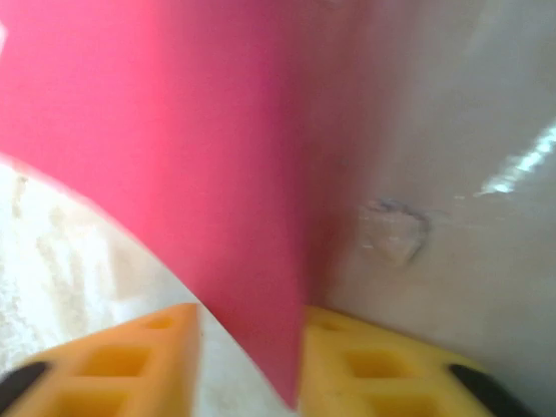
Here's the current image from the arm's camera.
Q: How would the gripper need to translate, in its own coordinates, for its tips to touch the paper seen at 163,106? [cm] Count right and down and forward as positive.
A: (-2.5, -4.0, 4.5)
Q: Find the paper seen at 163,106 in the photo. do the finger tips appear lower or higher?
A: lower
